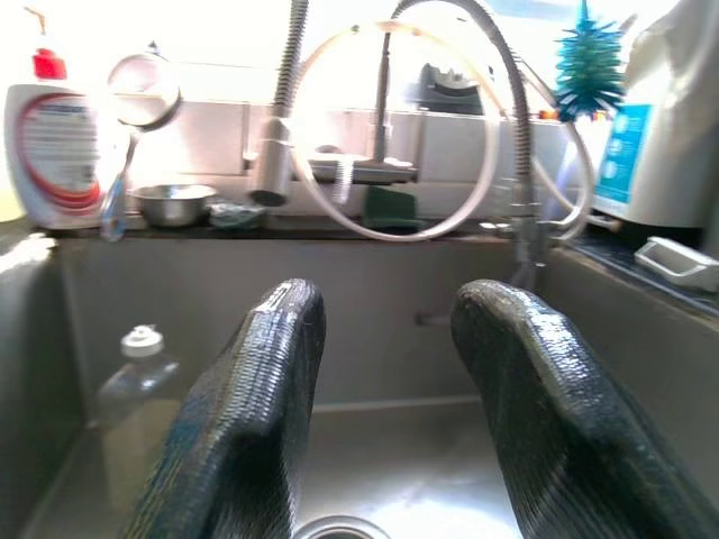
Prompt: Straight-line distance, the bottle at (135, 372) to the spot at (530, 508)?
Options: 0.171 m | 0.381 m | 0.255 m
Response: 0.381 m

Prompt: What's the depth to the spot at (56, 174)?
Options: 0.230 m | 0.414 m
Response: 0.414 m

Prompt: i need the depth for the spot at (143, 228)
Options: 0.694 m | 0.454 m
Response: 0.454 m

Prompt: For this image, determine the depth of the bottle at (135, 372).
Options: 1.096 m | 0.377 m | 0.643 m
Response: 0.377 m

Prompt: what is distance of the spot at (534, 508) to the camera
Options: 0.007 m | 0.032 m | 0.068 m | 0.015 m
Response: 0.068 m

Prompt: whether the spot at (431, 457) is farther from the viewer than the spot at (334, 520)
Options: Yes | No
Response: Yes

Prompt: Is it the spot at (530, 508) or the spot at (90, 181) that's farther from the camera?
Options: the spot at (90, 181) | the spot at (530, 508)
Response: the spot at (90, 181)

